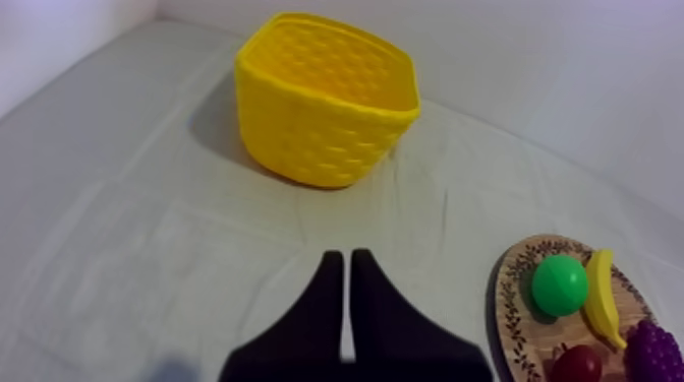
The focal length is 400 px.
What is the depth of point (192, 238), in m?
0.347
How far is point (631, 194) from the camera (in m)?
0.720
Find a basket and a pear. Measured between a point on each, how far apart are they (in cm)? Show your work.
Basket: pixel (326, 101), depth ≈ 34.9 cm
Pear: pixel (560, 285), depth ≈ 36.1 cm
Difference in the image plane ≈ 30.4 cm
Depth difference = 36.1 − 34.9 = 1.2 cm
Straight-line distance = √(difference in the image plane² + depth difference²) = √(30.4² + 1.2²) = 30.4 cm
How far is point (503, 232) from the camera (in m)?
0.474
